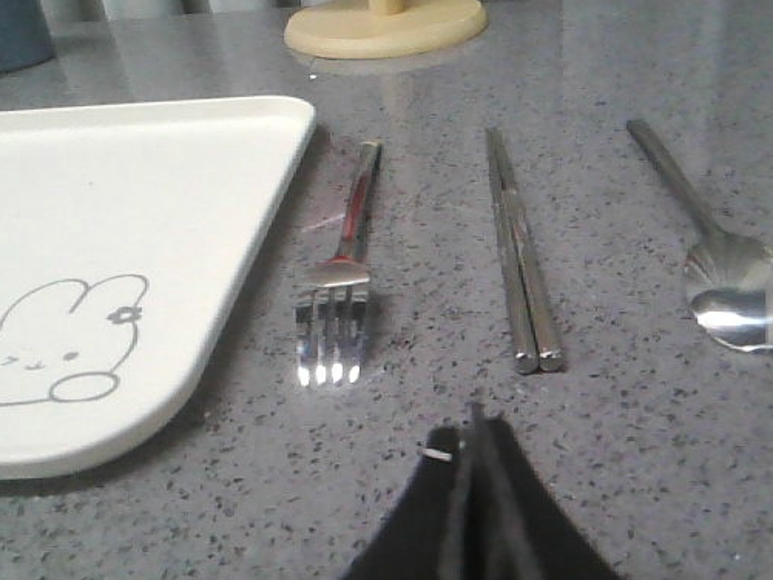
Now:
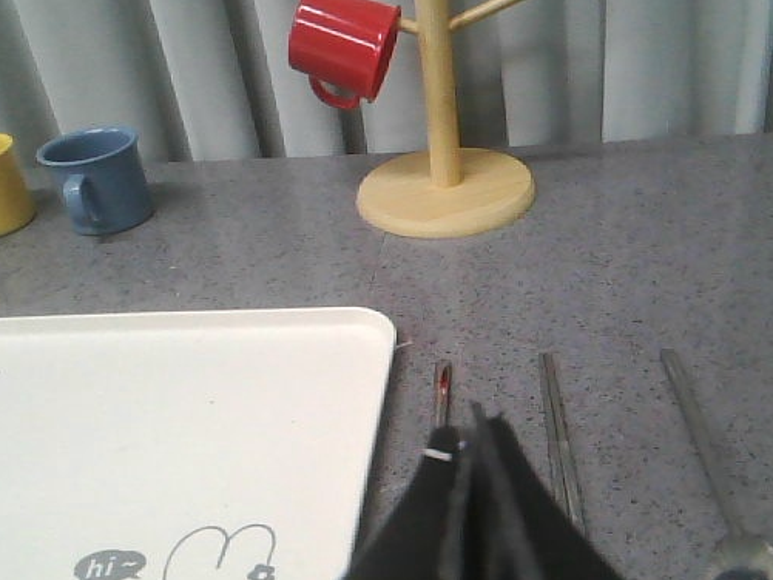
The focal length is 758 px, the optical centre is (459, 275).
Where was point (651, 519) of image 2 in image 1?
[616, 247]
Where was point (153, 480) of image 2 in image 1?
[5, 246]
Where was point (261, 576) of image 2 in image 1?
[124, 316]
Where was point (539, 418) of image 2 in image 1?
[483, 179]
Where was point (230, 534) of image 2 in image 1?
[92, 284]
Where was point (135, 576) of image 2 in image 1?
out of view
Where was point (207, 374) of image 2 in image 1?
[89, 163]
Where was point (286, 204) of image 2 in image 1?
[205, 43]
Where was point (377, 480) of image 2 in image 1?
[282, 235]
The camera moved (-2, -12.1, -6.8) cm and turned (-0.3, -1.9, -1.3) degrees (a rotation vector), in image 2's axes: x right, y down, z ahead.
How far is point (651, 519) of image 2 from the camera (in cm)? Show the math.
Match in image 1: (616, 247)
Lens distortion: small
Corrected for the turn = (616, 247) rotated by (0.3, 1.9, 1.3) degrees = (643, 247)
Parallax in y = 247 − 519 = -272 px
Pixels from centre = 247 − 275 = -28 px
Depth = (focal length × move down − pixels from centre × move ahead) / parallax = (758 × (-12.1) − (-28) × (-6.8)) / (-272) = (-9171.8 − 190.4) / (-272) = -9362.2 / (-272) = 34.4 cm
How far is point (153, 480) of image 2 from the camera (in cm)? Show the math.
Match in image 1: (5, 246)
Lens distortion: small
Corrected for the turn = (5, 246) rotated by (0.3, 1.9, 1.3) degrees = (39, 233)
Parallax in y = 233 − 480 = -247 px
Pixels from centre = 233 − 275 = -42 px
Depth = (focal length × move down − pixels from centre × move ahead) / parallax = (758 × (-12.1) − (-42) × (-6.8)) / (-247) = (-9171.8 − 285.6) / (-247) = -9457.4 / (-247) = 38.3 cm
